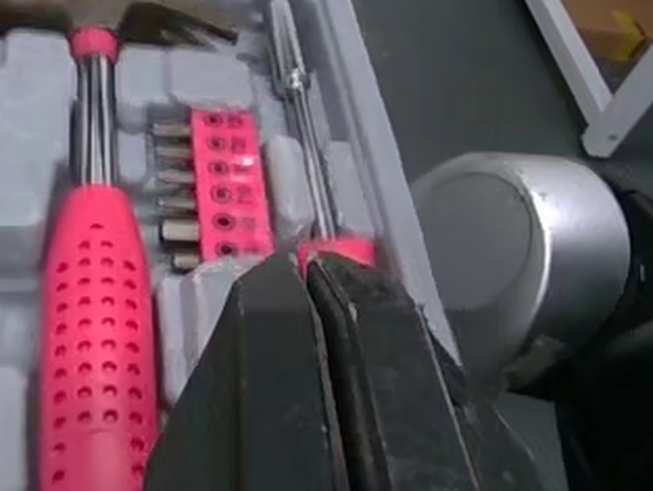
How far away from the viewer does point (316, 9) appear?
0.747ft

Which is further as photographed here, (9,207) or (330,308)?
(9,207)

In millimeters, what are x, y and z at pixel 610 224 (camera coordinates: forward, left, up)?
(329, -108, 8)

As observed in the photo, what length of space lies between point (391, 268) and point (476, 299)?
0.528 ft

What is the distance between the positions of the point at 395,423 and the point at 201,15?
167 mm

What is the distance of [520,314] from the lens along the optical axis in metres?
0.32

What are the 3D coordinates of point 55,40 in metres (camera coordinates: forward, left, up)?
(0.192, 0.066, 0.050)

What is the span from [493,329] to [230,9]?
172mm

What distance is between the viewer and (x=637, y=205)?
1.129 feet

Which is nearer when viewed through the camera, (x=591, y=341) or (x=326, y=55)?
(x=326, y=55)

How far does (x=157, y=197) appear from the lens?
0.18 m

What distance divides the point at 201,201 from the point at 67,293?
0.04 m

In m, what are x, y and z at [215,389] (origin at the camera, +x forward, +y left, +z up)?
(0.071, 0.010, -0.012)

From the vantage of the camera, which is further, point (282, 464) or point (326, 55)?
point (326, 55)

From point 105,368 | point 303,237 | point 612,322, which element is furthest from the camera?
point 612,322

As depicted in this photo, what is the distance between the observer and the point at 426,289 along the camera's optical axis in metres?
0.18

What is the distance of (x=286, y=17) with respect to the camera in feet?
0.74

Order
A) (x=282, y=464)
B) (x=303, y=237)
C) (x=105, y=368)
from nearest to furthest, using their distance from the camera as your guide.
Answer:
(x=282, y=464), (x=105, y=368), (x=303, y=237)

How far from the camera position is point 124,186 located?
0.593 feet

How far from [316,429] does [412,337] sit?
0.01m

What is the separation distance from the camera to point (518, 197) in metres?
0.32

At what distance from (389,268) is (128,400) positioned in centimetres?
6.7

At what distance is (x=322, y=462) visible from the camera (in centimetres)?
6.1
